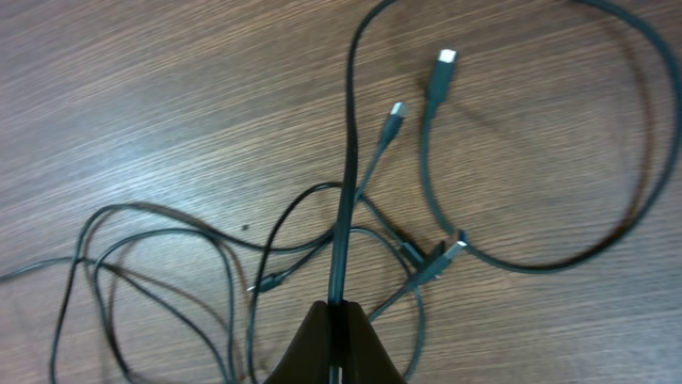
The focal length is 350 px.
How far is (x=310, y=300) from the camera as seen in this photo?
0.233m

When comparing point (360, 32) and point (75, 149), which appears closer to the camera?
point (360, 32)

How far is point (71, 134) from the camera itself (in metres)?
0.261

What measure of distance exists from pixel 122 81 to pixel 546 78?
11.29 inches

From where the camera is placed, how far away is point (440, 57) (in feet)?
0.678

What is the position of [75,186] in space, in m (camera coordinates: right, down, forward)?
(-0.201, -0.004, 0.262)

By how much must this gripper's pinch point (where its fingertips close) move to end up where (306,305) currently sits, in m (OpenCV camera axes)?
(-0.021, 0.042, 0.139)

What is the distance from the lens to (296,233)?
233mm

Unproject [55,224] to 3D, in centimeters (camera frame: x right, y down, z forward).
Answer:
(-21.9, 2.6, 26.6)

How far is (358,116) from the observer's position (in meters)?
0.223

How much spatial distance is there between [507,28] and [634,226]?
13.7 cm

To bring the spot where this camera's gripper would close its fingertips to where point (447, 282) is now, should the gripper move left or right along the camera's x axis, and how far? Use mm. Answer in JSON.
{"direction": "right", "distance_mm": 69}

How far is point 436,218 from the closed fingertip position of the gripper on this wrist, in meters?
0.138

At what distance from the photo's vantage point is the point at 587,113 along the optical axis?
0.200 meters

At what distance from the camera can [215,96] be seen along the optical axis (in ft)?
0.786

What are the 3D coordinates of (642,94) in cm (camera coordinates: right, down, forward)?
(17.3, -5.5, 19.5)

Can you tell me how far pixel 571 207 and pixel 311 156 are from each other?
16.1 cm

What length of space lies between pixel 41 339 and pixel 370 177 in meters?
0.291

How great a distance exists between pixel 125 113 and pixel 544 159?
11.26 inches

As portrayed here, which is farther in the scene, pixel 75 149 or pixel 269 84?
pixel 75 149

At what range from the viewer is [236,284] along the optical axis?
24.2cm

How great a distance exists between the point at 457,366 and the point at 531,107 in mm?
166

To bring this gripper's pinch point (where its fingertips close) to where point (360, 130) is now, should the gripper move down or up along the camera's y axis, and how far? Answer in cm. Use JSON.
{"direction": "up", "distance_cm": 7.4}

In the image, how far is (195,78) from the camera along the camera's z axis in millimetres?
242

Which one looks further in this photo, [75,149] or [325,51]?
[75,149]
